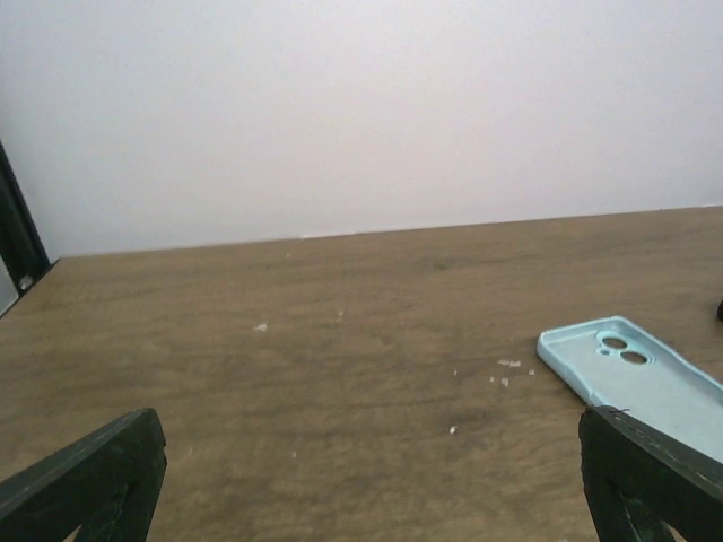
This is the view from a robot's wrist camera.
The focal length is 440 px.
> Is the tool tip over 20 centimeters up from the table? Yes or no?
No.
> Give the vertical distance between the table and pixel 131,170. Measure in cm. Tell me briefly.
Its height is 7.7 centimeters.
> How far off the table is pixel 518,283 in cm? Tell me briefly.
It's 0.0 centimeters up.
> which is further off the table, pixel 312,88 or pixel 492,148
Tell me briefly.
Pixel 312,88 is higher.
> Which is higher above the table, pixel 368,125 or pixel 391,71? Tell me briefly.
Pixel 391,71 is higher.
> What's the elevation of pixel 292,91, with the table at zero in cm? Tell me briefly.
It's 14.8 centimeters up.
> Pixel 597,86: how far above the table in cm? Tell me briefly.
Its height is 14.4 centimeters.
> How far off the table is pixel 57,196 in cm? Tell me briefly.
Its height is 5.4 centimeters.
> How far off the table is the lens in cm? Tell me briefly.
The camera is at 19.8 centimeters.
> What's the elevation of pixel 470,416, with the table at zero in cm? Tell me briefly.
Its height is 0.0 centimeters.
